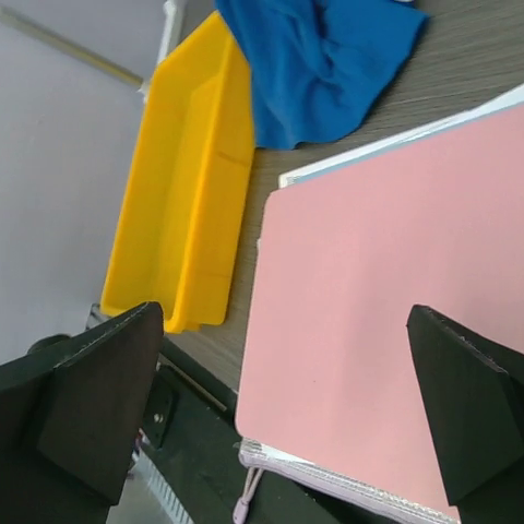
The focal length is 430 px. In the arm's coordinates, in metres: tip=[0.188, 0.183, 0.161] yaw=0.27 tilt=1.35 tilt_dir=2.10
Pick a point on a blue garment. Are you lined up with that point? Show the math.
Blue garment: at (324, 57)
Spot straight below the gripper: (464, 350)
Gap right in the picture ≈ -0.087 m
Gap up in the picture ≈ 0.265 m
Picture right, in the arm's axes = (cos(yaw), sin(yaw)) = (cos(0.27), sin(0.27)) = (0.964, 0.267)
Picture up, in the arm's axes = (-sin(yaw), cos(yaw)) = (-0.267, 0.964)
Move = gap right * picture right + gap up * picture up = -0.087 * (0.964, 0.267) + 0.265 * (-0.267, 0.964) = (-0.155, 0.232) m
New position = tip + move = (0.188, 0.183) + (-0.155, 0.232) = (0.033, 0.415) m
Distance to move = sqrt((-0.155)^2 + 0.232^2) = 0.279 m
Lined up (within 0.02 m)? 0.279 >= 0.02, so no
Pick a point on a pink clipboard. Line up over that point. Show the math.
Pink clipboard: at (491, 223)
Spot straight below the gripper: (464, 350)
Gap right in the picture ≈ 0.025 m
Gap up in the picture ≈ 0.066 m
Picture right, in the arm's axes = (cos(yaw), sin(yaw)) = (cos(0.27), sin(0.27)) = (0.964, 0.267)
Picture up, in the arm's axes = (-sin(yaw), cos(yaw)) = (-0.267, 0.964)
Move = gap right * picture right + gap up * picture up = 0.025 * (0.964, 0.267) + 0.066 * (-0.267, 0.964) = (0.006, 0.070) m
New position = tip + move = (0.188, 0.183) + (0.006, 0.070) = (0.194, 0.253) m
Distance to move = sqrt(0.006^2 + 0.070^2) = 0.070 m
Lined up before the move (within 0.02 m)? 0.070 >= 0.02, so no
